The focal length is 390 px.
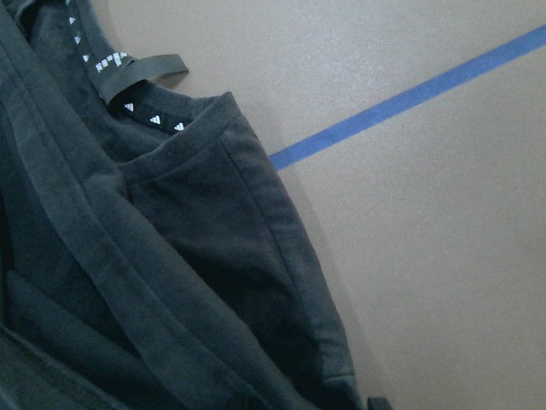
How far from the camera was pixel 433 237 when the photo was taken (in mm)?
176

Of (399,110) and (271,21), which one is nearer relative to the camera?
(399,110)

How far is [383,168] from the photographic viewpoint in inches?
7.52

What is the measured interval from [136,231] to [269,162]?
0.239ft

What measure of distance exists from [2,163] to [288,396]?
216 mm

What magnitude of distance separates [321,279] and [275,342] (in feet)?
0.111

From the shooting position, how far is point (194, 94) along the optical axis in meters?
0.232

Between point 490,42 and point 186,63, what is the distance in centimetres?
16.8

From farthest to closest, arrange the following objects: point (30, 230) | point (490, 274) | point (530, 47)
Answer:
point (30, 230) > point (530, 47) > point (490, 274)

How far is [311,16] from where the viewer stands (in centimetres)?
23.1

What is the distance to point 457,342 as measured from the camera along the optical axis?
0.160 m

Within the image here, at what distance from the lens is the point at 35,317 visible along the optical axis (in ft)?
0.637

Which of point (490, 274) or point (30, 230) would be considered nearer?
point (490, 274)

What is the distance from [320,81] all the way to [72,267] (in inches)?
6.41

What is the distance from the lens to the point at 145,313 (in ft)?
0.582

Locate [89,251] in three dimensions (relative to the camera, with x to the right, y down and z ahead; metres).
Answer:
(-0.091, 0.023, 0.193)

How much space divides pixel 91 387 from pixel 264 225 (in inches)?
4.22

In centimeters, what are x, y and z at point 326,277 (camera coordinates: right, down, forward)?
(2.4, 3.4, 18.1)

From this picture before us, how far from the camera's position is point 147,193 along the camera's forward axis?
0.207 metres

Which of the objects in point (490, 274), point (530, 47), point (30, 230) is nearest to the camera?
point (490, 274)

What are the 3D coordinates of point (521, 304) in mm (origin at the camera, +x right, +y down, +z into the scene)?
(100, 41, 159)

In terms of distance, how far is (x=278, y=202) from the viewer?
0.192 m

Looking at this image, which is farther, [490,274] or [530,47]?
[530,47]
